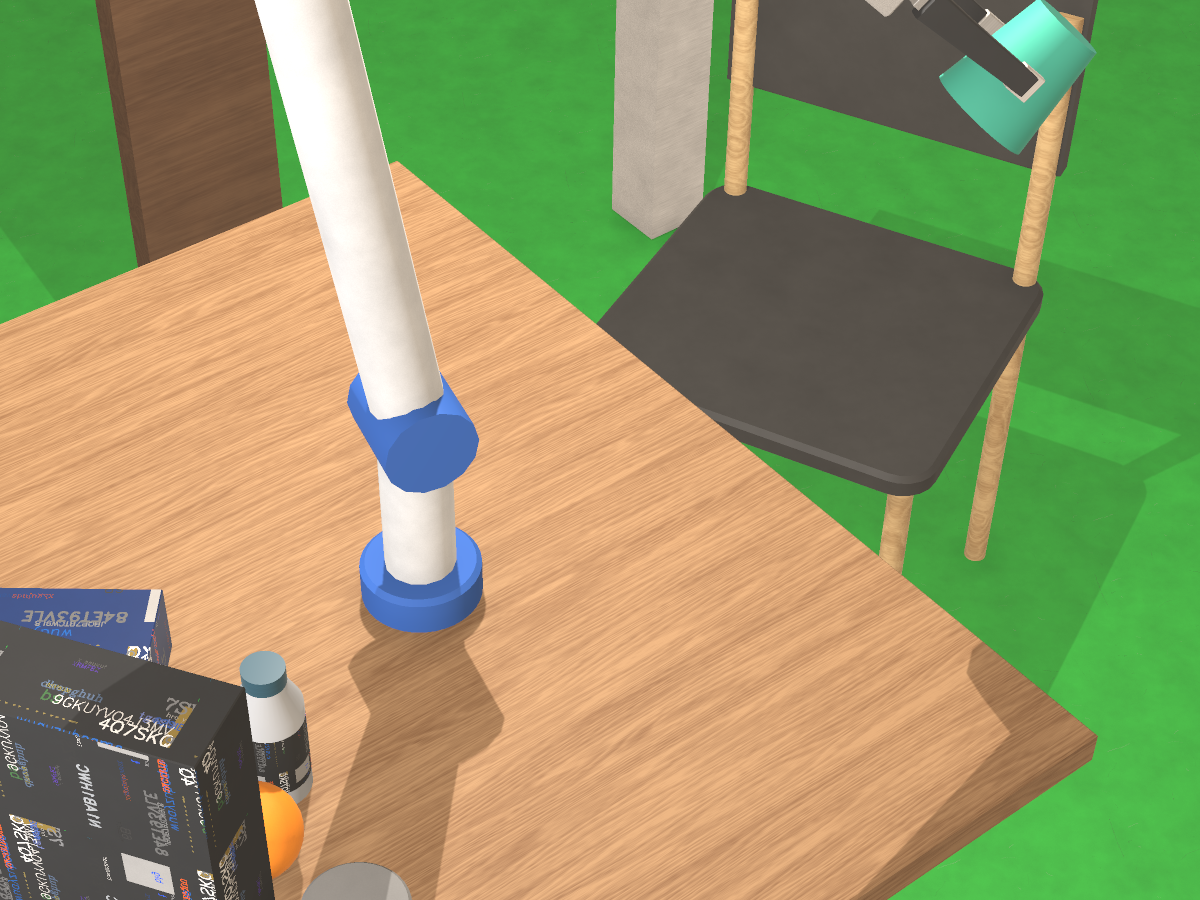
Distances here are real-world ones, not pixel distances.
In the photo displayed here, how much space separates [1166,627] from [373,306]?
1681mm

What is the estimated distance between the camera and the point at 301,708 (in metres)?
1.455

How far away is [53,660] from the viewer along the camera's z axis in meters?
1.201

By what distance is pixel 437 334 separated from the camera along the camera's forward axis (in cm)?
187.7

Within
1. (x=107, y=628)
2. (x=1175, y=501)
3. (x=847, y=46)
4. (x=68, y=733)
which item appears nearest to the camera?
(x=68, y=733)

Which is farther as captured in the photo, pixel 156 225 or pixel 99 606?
pixel 156 225

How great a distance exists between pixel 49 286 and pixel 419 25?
0.916 m

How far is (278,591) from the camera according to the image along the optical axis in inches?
64.89

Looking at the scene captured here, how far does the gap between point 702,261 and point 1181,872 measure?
90.5 centimetres

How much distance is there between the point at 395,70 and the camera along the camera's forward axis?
12.372ft

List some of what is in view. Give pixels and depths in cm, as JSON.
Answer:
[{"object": "cup", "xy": [1040, 51], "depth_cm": 153.9}]

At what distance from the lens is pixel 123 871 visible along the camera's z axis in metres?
1.236

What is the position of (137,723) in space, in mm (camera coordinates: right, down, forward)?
(-247, 146, 1168)

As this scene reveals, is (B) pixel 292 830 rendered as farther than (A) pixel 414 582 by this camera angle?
No

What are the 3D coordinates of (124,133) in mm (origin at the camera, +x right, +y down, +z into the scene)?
(-579, -385, 2667)

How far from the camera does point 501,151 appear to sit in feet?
11.793

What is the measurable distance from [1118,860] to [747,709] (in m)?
1.133

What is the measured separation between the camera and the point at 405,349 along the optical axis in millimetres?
1454
